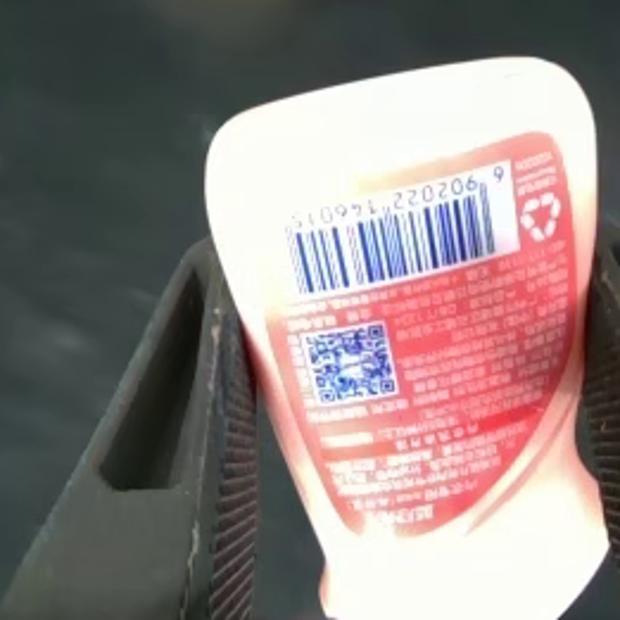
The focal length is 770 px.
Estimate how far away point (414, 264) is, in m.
0.10
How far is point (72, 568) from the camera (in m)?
0.07
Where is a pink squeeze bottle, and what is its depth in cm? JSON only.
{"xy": [402, 184], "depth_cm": 9.4}
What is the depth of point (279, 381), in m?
0.10
